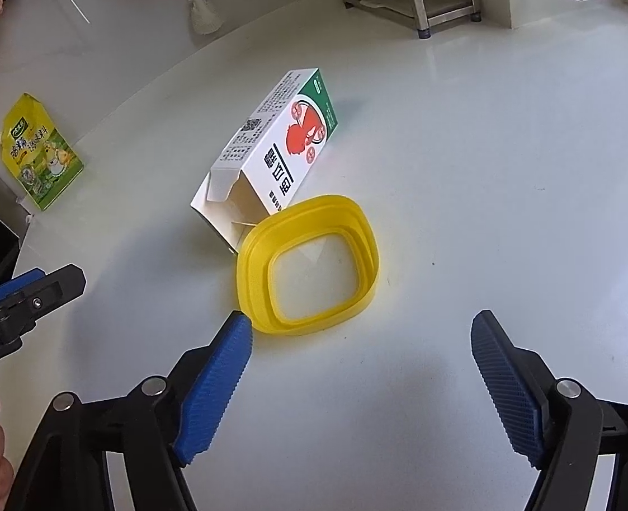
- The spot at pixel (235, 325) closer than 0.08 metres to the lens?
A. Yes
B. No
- B.
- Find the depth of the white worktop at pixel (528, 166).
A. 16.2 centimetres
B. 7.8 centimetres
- A.
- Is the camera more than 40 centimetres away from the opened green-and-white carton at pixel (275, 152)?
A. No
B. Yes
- A.
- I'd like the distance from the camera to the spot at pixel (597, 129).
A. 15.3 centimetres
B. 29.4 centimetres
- A.
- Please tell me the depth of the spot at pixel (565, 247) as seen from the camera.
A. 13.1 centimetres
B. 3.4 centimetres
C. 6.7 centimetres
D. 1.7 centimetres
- A.
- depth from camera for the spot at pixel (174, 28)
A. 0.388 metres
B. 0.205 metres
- A.
